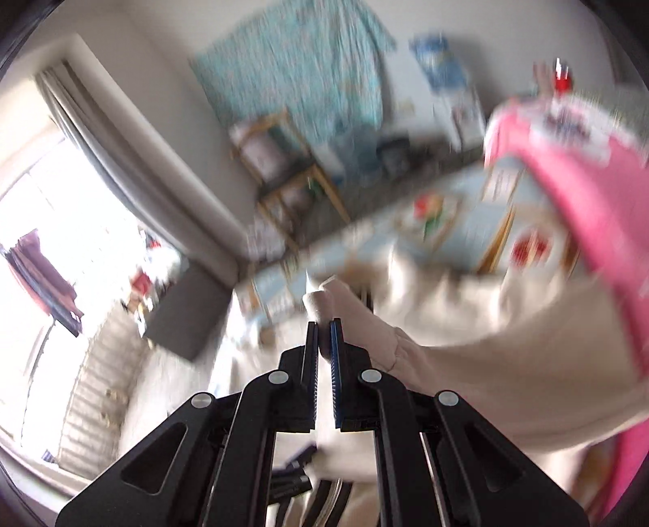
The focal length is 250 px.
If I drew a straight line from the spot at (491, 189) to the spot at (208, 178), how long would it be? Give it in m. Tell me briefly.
About 1.57 metres apart.

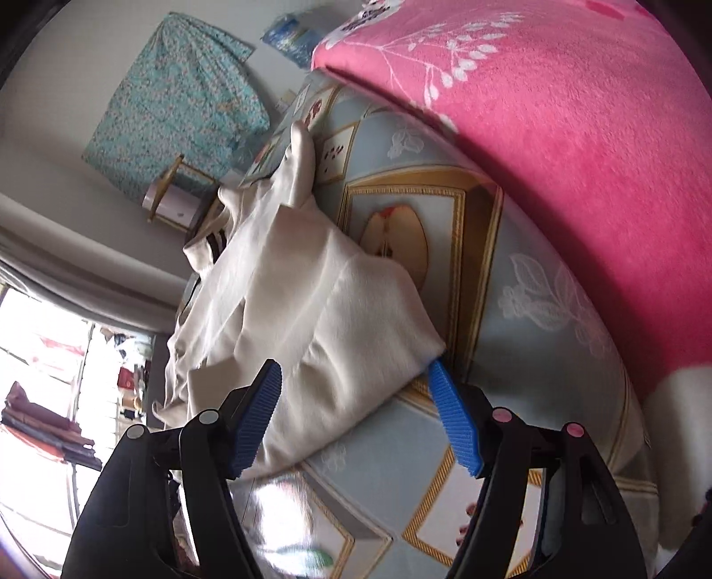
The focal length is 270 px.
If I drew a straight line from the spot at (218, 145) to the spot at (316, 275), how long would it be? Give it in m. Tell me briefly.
About 1.93 metres apart.

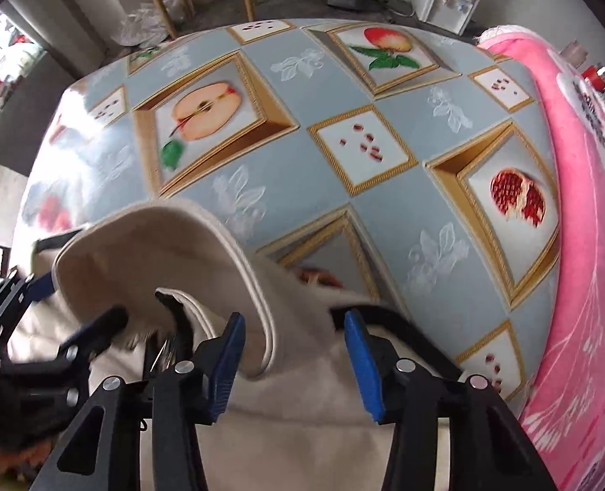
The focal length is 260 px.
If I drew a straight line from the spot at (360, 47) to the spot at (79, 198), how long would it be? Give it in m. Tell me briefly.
About 0.33 metres apart.

